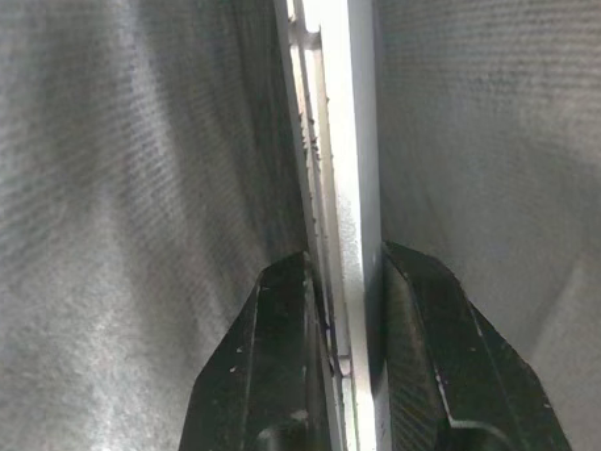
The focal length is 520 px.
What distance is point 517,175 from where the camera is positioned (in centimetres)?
10.3

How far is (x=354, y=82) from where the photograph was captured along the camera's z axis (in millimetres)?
70

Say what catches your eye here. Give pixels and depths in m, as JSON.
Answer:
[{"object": "laptop", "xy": [341, 100], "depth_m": 0.069}]

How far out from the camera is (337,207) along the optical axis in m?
0.08

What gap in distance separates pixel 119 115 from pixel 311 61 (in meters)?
0.03

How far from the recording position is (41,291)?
0.07 meters

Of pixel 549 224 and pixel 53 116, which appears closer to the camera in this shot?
pixel 53 116

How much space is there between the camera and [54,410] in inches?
3.00

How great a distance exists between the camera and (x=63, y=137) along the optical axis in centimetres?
7.0

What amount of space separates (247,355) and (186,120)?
5.0 cm

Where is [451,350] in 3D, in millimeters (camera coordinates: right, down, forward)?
(19, 16, 66)

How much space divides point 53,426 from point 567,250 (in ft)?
0.31

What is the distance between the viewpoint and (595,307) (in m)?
0.10

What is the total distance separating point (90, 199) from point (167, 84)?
0.090ft

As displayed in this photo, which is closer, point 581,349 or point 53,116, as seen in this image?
point 53,116

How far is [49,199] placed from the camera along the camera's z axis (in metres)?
0.07

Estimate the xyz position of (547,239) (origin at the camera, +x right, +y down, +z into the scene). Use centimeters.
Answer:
(4.9, 0.3, 10.3)
